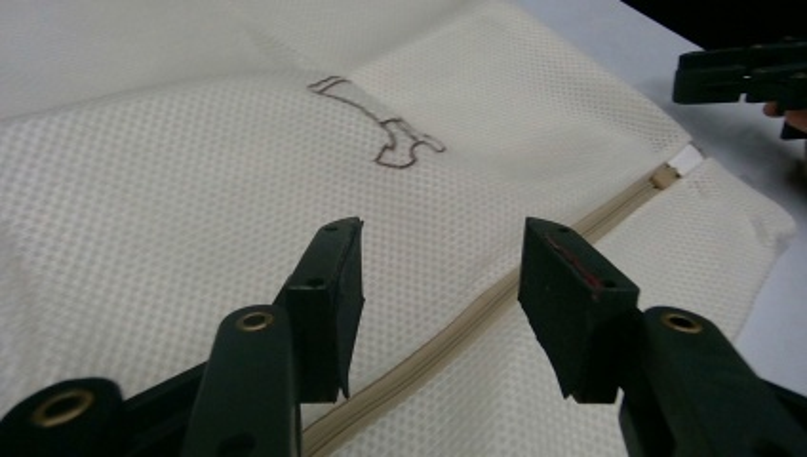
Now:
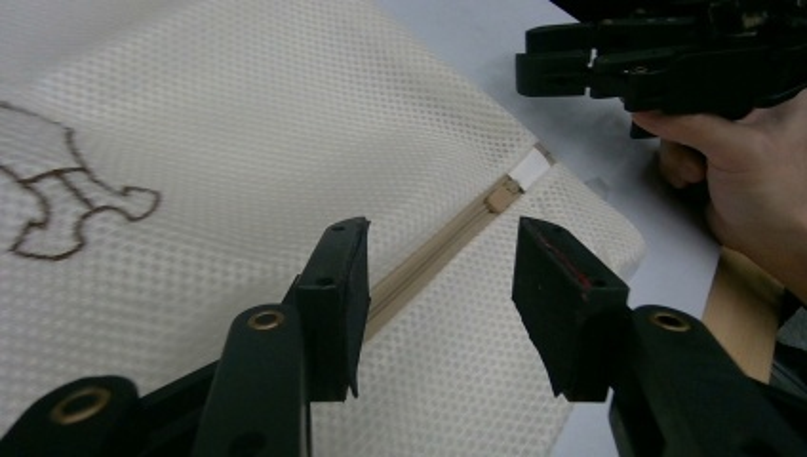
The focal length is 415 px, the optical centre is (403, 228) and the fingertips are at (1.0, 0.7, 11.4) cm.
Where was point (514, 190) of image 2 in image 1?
[673, 174]
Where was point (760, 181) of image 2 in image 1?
out of view
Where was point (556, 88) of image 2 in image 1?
[712, 95]
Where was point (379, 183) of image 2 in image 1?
[565, 160]
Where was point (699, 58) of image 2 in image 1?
out of view
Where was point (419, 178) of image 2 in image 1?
[596, 159]
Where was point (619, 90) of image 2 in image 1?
[777, 93]
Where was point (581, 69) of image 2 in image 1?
[737, 79]
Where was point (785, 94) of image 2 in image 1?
out of view
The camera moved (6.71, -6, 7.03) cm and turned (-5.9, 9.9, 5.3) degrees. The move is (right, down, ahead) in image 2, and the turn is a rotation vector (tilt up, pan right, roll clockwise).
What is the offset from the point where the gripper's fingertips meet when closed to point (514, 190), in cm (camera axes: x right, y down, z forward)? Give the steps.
In image 1: (673, 174)
Lens distortion: small
With the camera's turn undone = (673, 174) rotated by (5.9, -9.9, -5.3) degrees = (577, 117)
Shift in y = 117 - 190 = -73 px
Pixels from centre = 117 - 228 = -111 px
Depth = (focal length × move down - pixels from centre × move ahead) / shift = (415 × (-6) - (-111) × 7.03) / (-73) = (-2490 - (-780.33)) / (-73) = -1709.67 / (-73) = 23.4 cm
Right of the camera = (x - centre x) × depth / focal length = (514 - 403) × 23.4 / 415 = 6.3 cm
Down from the camera = (y - centre y) × depth / focal length = (190 - 228) × 23.4 / 415 = -2.1 cm
Offset = (right, down, depth) - fingertips = (6.3, -2.1, 23.4) - (1.0, 0.7, 11.4) = (5.3, -2.8, 12.0) cm
Would closing now pinch that exact spot? no
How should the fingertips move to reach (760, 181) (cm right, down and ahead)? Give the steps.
In image 1: out of view, so can't triangulate
Estimated depth ≈ 22.5 cm
Right of the camera ≈ 19.6 cm
Down from the camera ≈ -2.6 cm
Offset = (right, down, depth) - fingertips = (19.6, -2.6, 22.5) - (1.0, 0.7, 11.4) = (18.6, -3.3, 11.1) cm
Would closing now pinch that exact spot? no
